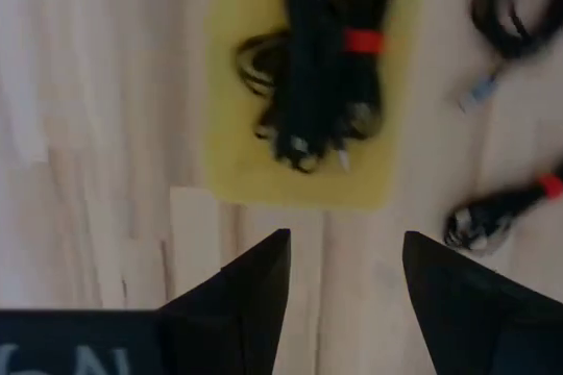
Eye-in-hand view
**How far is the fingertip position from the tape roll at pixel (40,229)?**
This photo doesn't show any tape roll.

